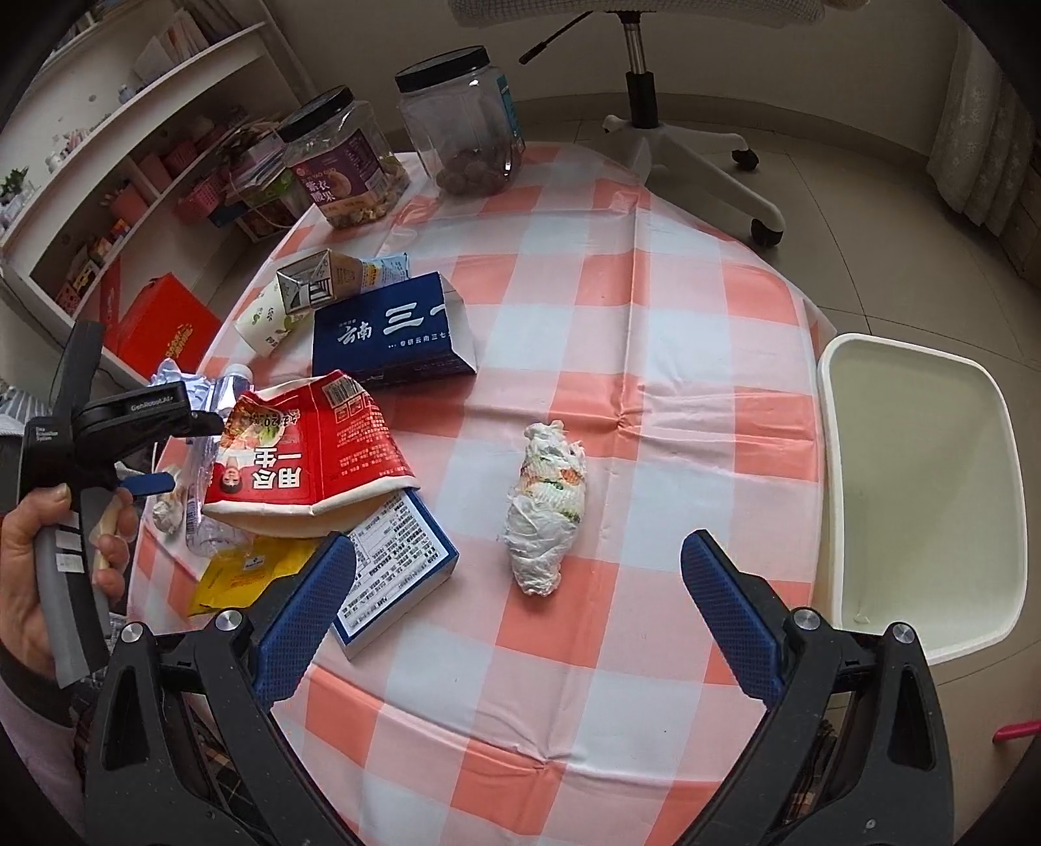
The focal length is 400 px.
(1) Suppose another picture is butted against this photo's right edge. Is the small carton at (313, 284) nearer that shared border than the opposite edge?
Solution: no
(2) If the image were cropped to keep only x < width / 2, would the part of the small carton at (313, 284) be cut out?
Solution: no
